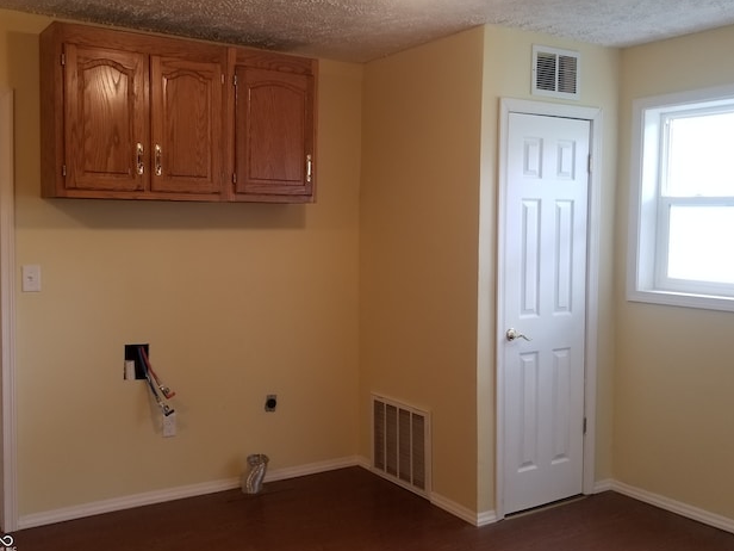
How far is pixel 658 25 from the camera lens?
346cm

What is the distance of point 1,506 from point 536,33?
10.9 feet

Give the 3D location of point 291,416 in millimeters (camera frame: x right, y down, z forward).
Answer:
(-428, 798, 4239)

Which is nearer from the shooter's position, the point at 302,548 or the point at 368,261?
the point at 302,548

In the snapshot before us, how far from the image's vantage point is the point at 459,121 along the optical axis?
11.8ft

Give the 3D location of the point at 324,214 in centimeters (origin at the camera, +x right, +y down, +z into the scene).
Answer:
(-24, -35, 429)

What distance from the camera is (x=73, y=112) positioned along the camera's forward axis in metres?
3.21

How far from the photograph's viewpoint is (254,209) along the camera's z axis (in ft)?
13.3

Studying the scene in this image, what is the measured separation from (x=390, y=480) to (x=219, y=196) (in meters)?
1.84

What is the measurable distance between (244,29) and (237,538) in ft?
7.82

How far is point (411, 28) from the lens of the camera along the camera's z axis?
3.52 meters

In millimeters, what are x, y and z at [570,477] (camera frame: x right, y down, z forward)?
(1059, 1052, 3920)

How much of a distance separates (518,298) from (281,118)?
1466 millimetres

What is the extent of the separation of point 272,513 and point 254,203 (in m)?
1.59

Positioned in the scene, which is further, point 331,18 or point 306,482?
point 306,482

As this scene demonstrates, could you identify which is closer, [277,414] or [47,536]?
[47,536]

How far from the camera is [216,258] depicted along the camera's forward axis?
3.94m

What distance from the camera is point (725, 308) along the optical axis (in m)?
3.51

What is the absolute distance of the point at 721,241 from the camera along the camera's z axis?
12.1 feet

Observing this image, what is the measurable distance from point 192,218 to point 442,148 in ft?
4.35

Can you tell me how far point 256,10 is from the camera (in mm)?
3245
